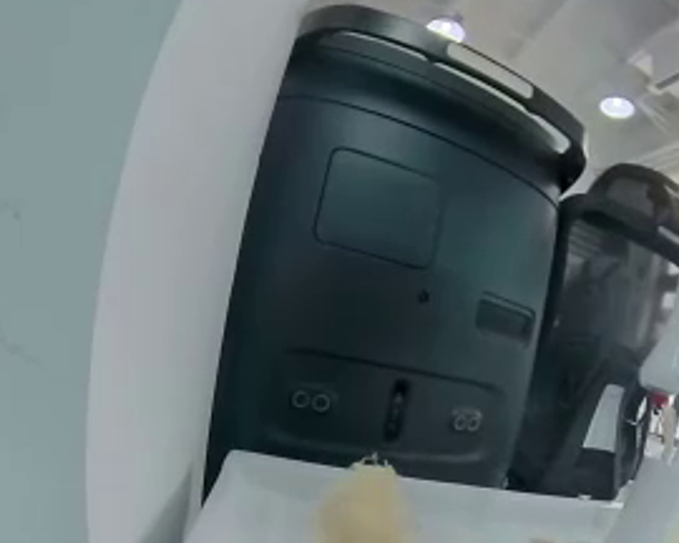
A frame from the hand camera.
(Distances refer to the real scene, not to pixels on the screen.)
What's the straight distance from pixel 461,227 over to pixel 119,267? Round it.
approx. 17 in
i need the depth for pixel 192,262
Round it.
approx. 10 in
Would you say pixel 461,227 lies more than 9 in from where the camera is?
yes
